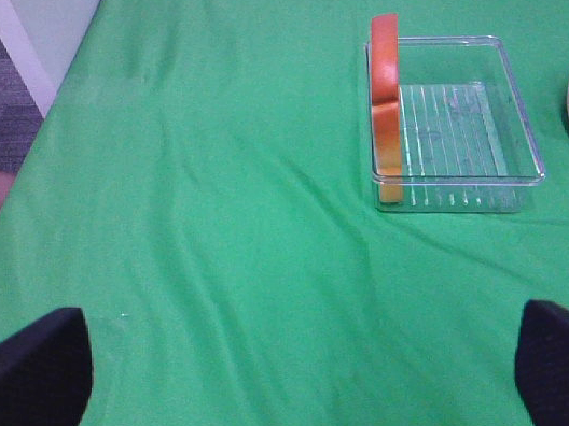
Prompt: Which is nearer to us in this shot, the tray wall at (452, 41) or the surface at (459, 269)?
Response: the surface at (459, 269)

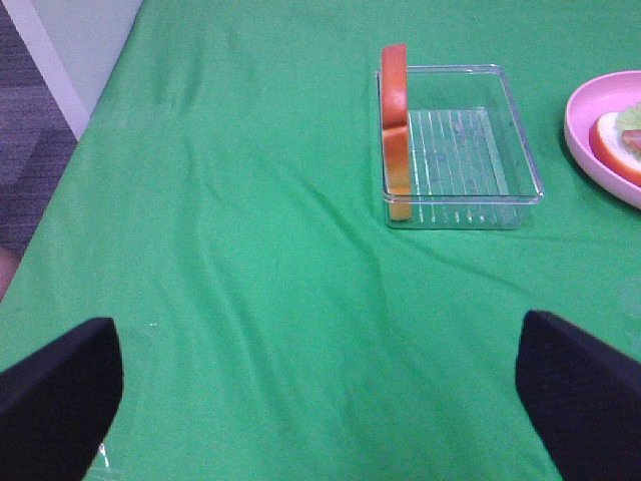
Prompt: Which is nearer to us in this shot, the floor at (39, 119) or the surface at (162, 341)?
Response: the surface at (162, 341)

